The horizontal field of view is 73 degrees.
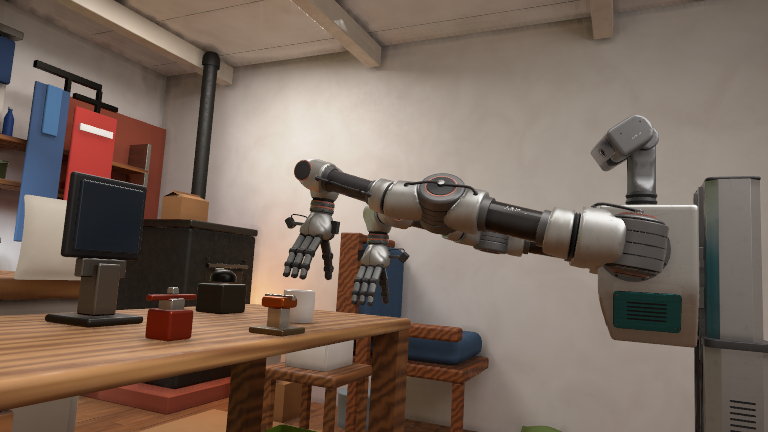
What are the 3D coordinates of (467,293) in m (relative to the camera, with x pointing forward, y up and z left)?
(3.660, -0.546, -0.589)

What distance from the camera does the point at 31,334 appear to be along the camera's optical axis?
3.041 ft

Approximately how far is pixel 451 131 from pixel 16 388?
11.463ft

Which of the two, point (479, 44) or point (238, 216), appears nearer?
point (479, 44)

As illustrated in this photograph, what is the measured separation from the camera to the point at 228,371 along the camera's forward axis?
4176 millimetres

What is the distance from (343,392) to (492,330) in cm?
109.4

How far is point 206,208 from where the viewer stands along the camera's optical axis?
408.1cm

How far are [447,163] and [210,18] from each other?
2.08 m

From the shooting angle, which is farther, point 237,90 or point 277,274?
point 237,90

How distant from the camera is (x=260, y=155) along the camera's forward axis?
4563 mm

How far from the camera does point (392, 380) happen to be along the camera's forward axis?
1.62m

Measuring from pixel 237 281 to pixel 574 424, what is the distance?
2.71 m

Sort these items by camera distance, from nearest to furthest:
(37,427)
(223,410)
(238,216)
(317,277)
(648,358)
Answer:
(37,427), (648,358), (223,410), (317,277), (238,216)

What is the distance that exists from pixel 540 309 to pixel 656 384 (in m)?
0.79

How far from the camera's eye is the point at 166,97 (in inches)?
201.95

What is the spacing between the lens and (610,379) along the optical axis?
10.587ft

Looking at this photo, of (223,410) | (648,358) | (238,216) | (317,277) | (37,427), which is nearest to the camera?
(37,427)

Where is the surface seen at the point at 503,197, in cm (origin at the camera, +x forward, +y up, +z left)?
(364.0, 13.0, -83.8)

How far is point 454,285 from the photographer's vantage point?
3.71 metres

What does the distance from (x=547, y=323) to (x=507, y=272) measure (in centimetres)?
42.0

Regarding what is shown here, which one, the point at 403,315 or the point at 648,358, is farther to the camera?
the point at 403,315

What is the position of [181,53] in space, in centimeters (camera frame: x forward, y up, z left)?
(421.4, 131.9, 164.4)

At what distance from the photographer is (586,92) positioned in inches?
137.70
